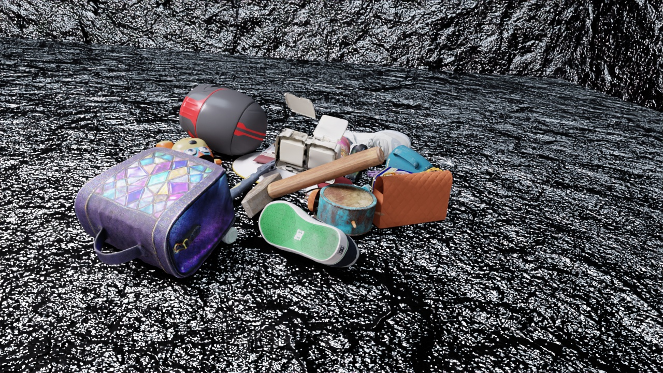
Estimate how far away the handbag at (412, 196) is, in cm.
101.3
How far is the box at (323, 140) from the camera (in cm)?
103.6
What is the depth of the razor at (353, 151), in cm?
123.4
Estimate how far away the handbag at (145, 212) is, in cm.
79.6
